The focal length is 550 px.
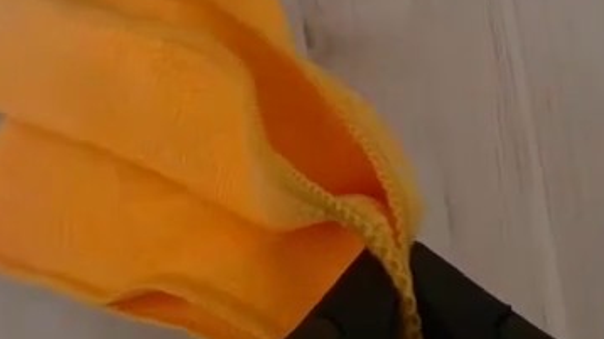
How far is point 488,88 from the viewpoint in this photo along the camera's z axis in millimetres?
230

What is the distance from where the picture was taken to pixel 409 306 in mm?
84

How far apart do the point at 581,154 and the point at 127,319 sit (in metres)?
0.199

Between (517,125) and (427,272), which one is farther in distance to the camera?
(517,125)

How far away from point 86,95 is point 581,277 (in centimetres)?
20.7

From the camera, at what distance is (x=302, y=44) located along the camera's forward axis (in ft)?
0.718

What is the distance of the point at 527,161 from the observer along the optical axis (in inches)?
9.02

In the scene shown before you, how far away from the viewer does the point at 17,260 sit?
191mm

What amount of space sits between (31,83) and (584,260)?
223mm

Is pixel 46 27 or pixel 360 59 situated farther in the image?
pixel 360 59

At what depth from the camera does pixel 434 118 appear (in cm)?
22.5

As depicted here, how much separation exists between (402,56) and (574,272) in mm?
120

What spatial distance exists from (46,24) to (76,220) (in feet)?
0.202

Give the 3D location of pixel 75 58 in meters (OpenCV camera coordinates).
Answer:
(-0.066, -0.033, 0.168)

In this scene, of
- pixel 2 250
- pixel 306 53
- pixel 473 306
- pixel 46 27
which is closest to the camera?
pixel 473 306

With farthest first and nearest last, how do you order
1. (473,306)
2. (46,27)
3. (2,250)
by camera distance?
(2,250) > (46,27) > (473,306)

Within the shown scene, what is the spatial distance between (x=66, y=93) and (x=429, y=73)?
0.449 feet

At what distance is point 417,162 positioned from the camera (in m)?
0.222

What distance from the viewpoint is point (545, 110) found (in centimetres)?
23.3

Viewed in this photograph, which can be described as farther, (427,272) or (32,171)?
(32,171)

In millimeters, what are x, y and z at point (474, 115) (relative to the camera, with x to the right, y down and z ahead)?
(74, -23, 228)

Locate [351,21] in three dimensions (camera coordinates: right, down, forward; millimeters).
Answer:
(21, -61, 224)

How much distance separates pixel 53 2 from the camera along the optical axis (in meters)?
0.168
